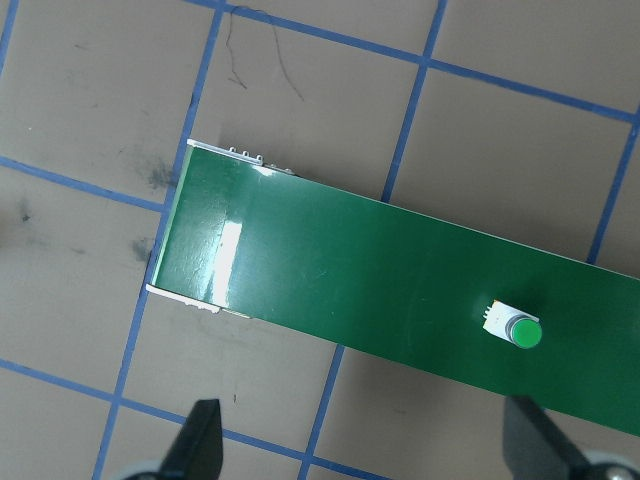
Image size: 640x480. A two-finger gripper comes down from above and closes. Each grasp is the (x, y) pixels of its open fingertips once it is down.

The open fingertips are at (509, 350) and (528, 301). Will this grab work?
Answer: Yes

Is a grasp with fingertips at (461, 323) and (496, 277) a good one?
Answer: No

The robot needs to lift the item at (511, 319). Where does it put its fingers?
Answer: [[495, 346], [529, 299]]

